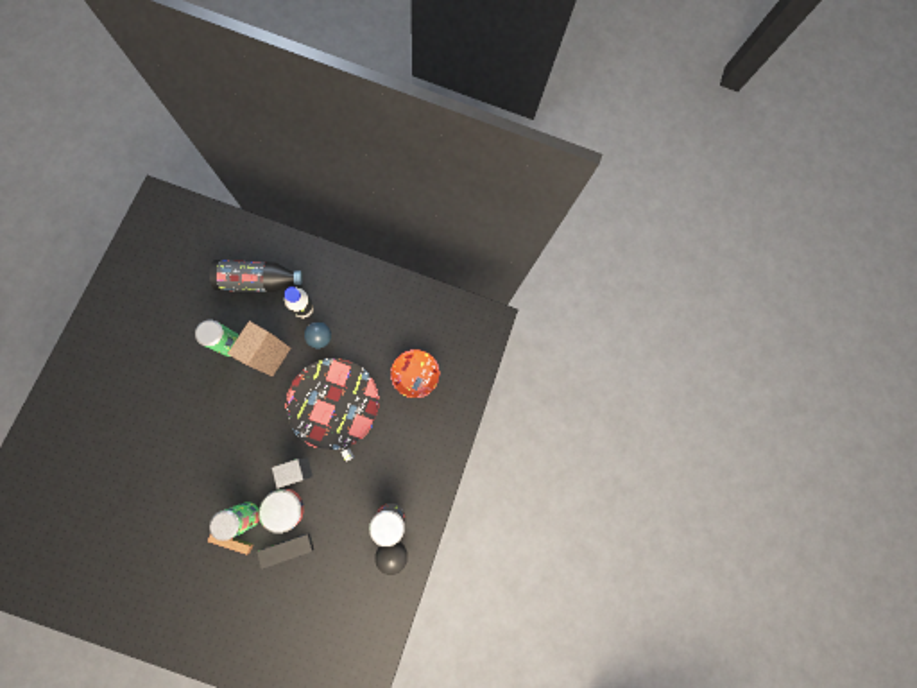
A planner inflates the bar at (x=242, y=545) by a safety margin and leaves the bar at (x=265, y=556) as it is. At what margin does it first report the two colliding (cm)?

1.7 cm

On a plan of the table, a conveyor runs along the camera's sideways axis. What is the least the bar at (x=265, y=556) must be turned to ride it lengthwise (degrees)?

18°

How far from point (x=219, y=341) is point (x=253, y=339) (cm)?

8.9 cm

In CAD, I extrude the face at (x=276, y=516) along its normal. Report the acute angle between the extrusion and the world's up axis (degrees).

0°

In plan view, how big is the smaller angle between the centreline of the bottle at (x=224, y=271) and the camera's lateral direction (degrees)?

1°

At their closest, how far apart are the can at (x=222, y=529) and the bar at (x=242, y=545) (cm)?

2.2 cm

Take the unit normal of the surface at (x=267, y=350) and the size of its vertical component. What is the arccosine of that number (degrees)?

89°

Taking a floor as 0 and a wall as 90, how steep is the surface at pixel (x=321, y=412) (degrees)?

0°

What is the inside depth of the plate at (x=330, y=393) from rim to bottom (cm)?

2.1 cm

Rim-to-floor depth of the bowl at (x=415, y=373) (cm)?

3.6 cm

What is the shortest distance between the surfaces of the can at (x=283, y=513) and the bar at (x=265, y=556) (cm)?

2.0 cm

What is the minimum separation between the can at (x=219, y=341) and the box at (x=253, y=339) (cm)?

4.3 cm

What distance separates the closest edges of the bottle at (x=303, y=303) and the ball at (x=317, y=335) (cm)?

2.9 cm

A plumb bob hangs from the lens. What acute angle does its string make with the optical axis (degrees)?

12°

